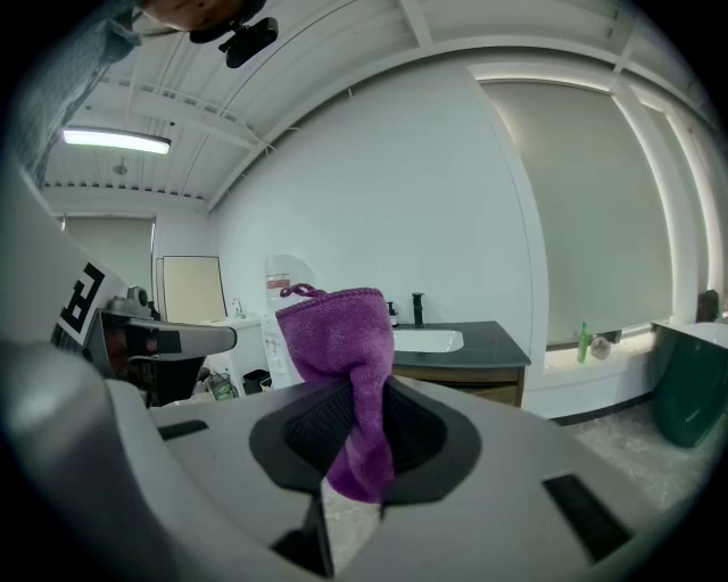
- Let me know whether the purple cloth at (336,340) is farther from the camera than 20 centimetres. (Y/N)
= N
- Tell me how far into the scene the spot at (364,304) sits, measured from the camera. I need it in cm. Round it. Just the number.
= 10
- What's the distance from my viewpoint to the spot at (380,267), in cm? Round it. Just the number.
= 104
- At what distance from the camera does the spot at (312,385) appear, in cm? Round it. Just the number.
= 8
